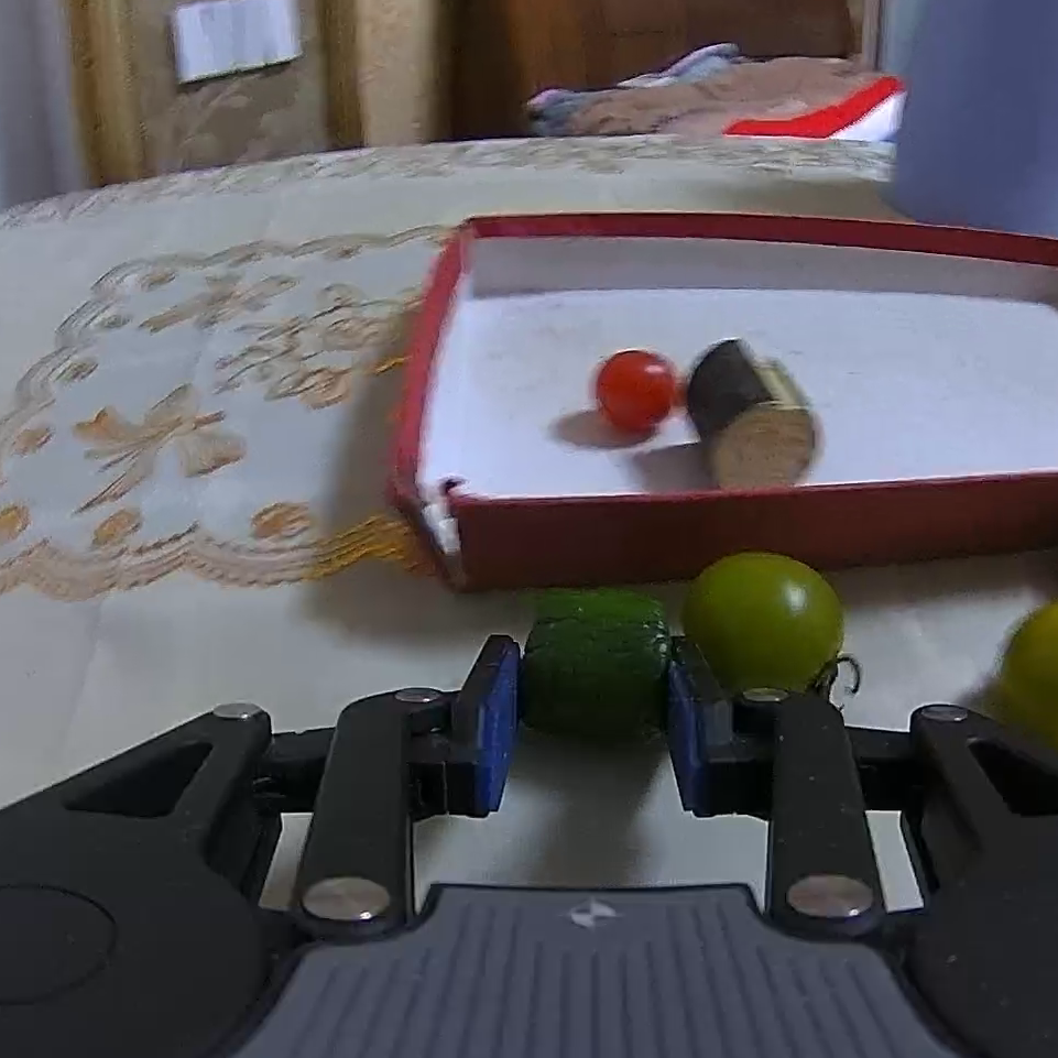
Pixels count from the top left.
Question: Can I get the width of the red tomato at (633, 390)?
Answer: about 2.8 cm

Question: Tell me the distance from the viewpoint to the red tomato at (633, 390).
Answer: about 25.2 cm

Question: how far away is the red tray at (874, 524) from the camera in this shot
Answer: about 19.9 cm

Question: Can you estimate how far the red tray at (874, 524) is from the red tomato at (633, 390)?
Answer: about 8.8 cm

